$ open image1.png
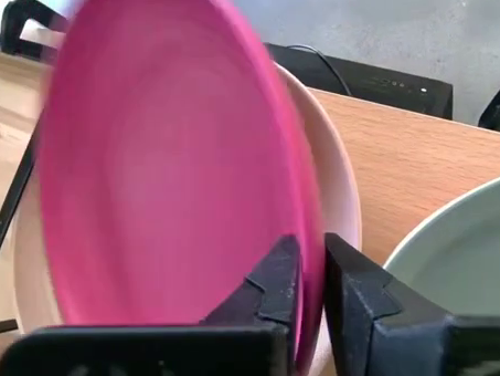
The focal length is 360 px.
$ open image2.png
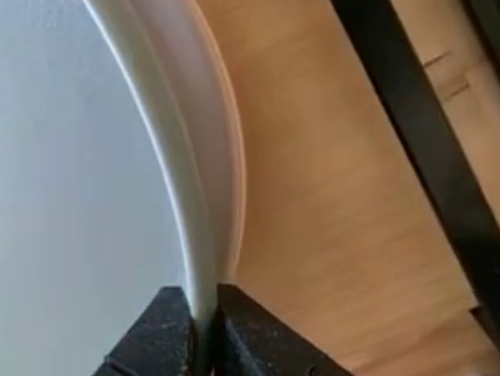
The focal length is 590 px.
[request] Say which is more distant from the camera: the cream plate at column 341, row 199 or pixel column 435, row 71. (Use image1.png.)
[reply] pixel column 435, row 71
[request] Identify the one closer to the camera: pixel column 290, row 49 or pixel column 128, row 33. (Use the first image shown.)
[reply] Pixel column 128, row 33, I think.
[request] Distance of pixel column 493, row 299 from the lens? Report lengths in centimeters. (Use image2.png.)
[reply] The camera is 14.7cm from pixel column 493, row 299.
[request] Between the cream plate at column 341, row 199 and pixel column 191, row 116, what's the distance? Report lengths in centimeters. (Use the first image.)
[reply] Around 7.0cm.
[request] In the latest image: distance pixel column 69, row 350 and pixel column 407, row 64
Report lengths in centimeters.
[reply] I get 10.2cm.
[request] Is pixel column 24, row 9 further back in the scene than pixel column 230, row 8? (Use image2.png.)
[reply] No
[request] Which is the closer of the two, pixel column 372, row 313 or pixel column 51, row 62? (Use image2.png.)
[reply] It looks like pixel column 51, row 62 is nearer.
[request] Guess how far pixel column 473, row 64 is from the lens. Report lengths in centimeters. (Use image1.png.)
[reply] Depth: 108.7cm.
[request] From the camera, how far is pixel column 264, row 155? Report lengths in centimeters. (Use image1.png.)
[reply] 12.1cm from the camera.
